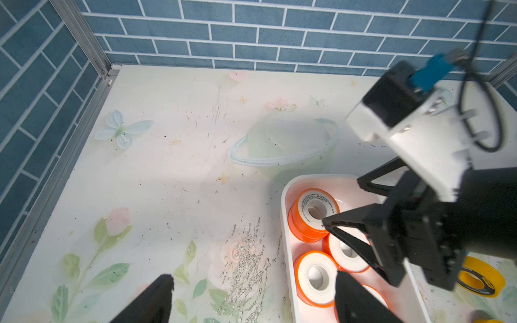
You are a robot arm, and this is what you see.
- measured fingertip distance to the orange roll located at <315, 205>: 23cm
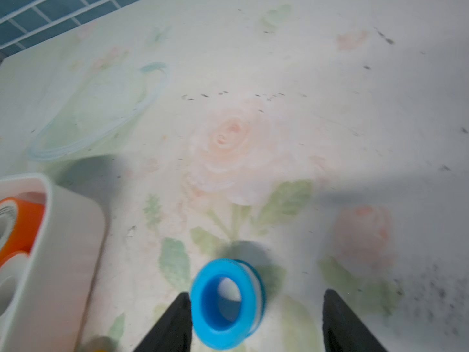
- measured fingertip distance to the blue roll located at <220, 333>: 7cm
